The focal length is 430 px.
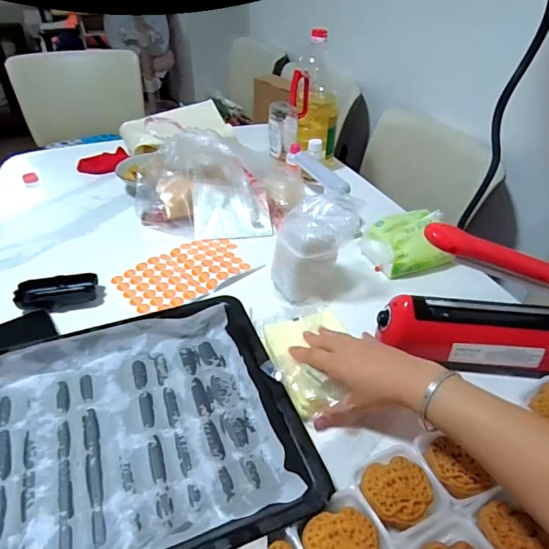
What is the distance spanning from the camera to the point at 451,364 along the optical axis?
0.542 metres

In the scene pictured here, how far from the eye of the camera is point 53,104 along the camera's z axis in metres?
1.529

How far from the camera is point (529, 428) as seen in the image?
0.339 m

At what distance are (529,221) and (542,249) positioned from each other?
0.070 metres

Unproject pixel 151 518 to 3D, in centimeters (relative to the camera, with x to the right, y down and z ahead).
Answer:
(-11.6, 22.9, 40.1)

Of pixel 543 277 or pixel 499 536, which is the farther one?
pixel 543 277

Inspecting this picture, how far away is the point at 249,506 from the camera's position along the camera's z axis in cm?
41.3

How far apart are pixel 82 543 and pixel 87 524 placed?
0.049ft

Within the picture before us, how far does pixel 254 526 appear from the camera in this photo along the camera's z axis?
0.371 meters

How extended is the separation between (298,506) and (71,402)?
11.28 inches

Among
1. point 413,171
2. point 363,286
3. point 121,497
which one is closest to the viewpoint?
point 121,497

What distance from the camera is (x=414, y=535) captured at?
39.5 centimetres

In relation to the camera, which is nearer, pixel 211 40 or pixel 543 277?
pixel 543 277

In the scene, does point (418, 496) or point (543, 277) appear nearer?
point (418, 496)

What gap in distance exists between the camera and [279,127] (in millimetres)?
886

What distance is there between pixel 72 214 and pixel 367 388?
67.0cm

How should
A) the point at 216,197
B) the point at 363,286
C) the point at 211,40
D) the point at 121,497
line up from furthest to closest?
the point at 211,40, the point at 216,197, the point at 363,286, the point at 121,497

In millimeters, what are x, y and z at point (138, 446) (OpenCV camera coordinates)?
(-145, 184, 455)

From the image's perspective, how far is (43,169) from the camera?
93.5 centimetres

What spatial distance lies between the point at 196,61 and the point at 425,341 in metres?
2.511

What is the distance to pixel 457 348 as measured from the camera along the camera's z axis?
0.527 metres

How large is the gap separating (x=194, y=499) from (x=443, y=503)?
23.6 centimetres

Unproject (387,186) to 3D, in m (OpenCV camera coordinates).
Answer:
(0.291, -0.226, 1.098)
